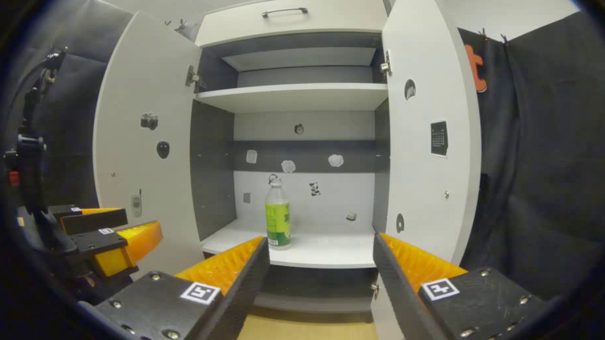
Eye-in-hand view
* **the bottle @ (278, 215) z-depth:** 539 mm
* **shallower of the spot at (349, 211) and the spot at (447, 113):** the spot at (447, 113)
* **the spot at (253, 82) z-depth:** 707 mm
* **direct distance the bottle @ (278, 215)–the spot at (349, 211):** 309 mm
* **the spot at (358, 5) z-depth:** 361 mm
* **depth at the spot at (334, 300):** 558 mm
